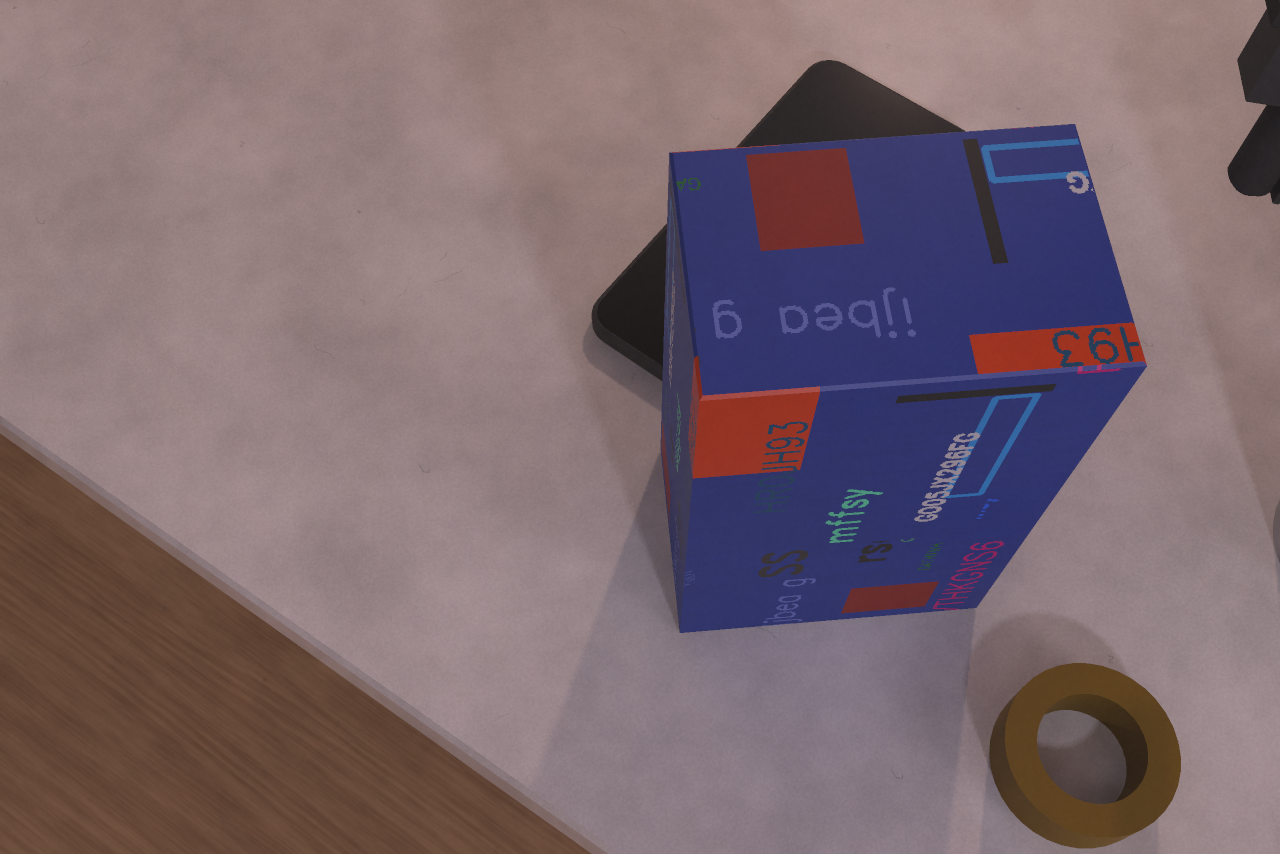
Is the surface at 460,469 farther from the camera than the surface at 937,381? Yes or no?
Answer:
Yes
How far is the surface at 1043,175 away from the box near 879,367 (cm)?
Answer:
6.5 cm
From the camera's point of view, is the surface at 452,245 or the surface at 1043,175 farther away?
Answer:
The surface at 452,245
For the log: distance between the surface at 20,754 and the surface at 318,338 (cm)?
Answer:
82.0 cm
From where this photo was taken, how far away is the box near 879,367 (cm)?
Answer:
27.7 cm
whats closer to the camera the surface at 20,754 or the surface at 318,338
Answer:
The surface at 318,338
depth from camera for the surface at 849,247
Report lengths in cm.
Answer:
29.0 cm
